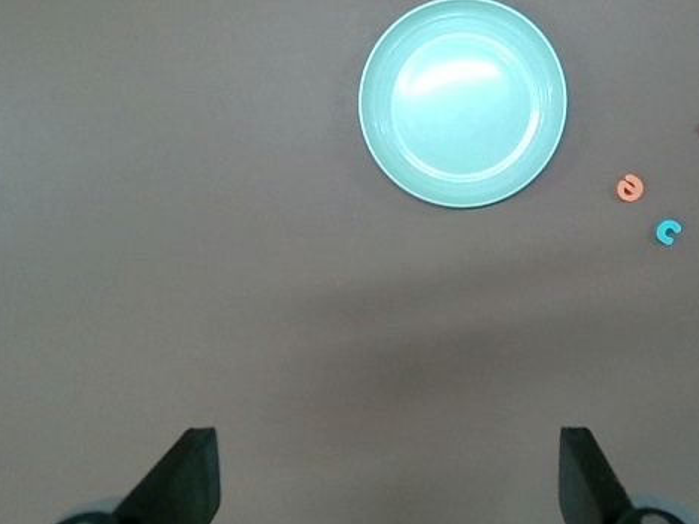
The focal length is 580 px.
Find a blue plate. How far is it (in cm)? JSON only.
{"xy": [463, 81], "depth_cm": 56.4}
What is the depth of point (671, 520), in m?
0.104
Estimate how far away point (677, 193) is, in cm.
58.0
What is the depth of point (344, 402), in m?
0.617
